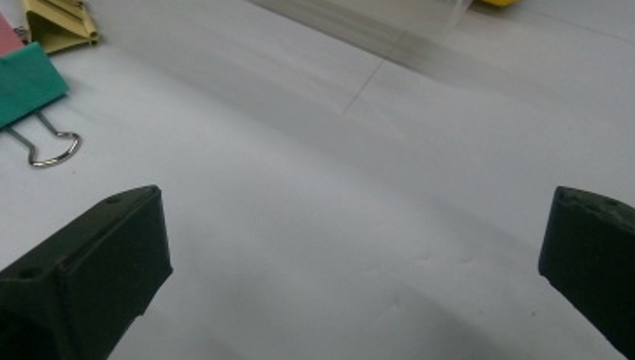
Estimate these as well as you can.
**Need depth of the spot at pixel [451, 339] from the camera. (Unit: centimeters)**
10.7cm

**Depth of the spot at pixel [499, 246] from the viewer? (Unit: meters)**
0.126m

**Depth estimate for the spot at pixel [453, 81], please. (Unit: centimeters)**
17.6cm

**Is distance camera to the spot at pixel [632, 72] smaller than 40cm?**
yes

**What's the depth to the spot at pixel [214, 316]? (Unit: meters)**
0.107m

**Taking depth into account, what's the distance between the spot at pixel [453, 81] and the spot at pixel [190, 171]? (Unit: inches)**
4.8in

